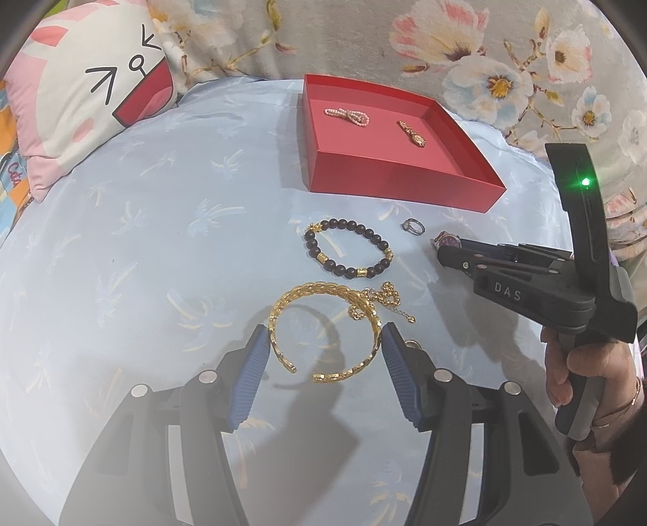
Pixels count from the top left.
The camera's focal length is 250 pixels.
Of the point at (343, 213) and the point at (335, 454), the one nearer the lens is the point at (335, 454).
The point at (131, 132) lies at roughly 0.267m from the camera.
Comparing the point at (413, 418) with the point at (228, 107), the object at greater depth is the point at (228, 107).
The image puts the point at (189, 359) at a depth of 0.126m.
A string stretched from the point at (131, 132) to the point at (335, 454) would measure 0.471m.
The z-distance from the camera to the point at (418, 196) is 0.249m.
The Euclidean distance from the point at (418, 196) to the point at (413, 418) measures 0.233m.
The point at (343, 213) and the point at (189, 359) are 0.172m apart.
